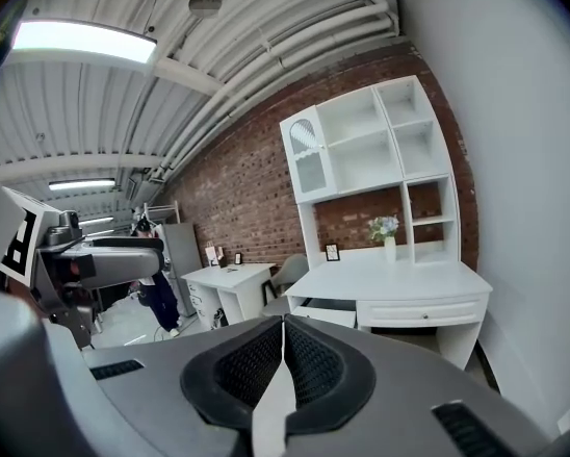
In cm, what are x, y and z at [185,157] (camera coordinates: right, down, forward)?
(-149.1, -107.6, 206.3)

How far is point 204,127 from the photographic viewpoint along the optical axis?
1625mm

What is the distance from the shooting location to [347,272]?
951 mm

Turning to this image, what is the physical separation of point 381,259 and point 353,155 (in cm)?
79.3

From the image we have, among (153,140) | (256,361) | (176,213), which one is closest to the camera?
(256,361)

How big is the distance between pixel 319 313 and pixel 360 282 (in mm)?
283

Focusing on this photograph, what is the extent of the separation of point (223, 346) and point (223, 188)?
212.0 cm

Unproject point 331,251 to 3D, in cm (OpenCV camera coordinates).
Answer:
(37.9, 18.7, 125.1)

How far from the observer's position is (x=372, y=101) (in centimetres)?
86.0

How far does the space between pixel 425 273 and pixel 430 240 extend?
45.2 cm

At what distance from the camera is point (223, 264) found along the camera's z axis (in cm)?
192.5

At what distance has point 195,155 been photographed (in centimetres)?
221.1

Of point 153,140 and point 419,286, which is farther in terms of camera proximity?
point 153,140

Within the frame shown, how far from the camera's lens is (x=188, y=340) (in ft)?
0.20

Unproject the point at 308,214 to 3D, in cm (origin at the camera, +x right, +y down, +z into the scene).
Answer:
(18.3, -10.7, 122.4)

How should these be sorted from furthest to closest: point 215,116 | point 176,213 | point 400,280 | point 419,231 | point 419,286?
point 176,213 → point 215,116 → point 419,231 → point 400,280 → point 419,286

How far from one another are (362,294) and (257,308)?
1.00 metres

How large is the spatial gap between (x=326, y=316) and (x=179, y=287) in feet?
7.43

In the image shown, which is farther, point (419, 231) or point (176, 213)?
point (176, 213)

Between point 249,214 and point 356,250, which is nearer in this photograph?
point 356,250

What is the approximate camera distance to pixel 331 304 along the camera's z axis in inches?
32.79

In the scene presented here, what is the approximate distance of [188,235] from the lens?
2341 millimetres

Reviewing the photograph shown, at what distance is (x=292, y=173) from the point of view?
3.578 feet
